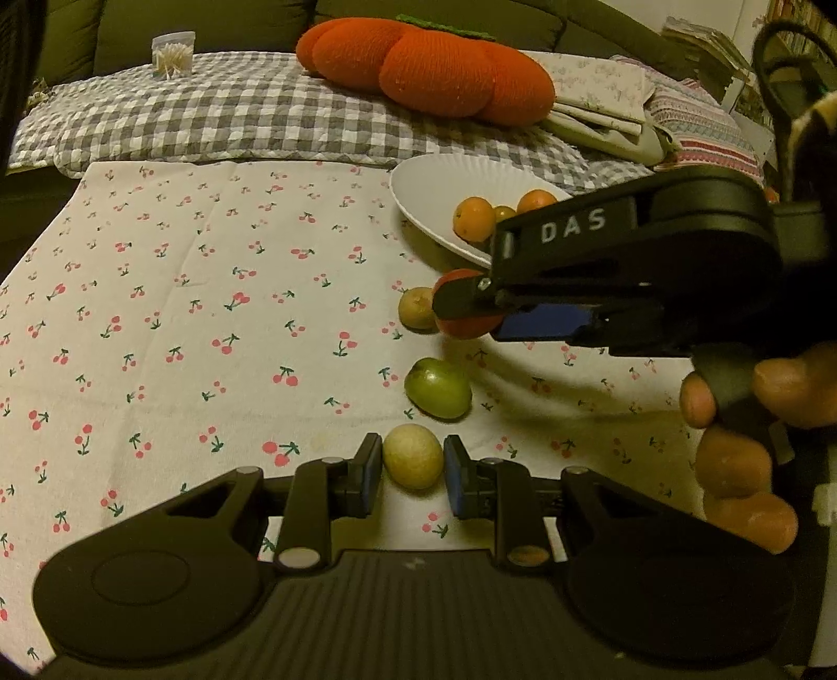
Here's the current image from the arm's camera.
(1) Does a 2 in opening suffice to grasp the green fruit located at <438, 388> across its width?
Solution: yes
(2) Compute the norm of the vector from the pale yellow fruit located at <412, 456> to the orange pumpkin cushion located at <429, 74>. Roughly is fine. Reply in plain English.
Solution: About 15 in, straight-line.
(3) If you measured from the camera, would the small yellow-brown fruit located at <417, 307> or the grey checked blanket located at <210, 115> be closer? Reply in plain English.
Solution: The small yellow-brown fruit is the nearer one.
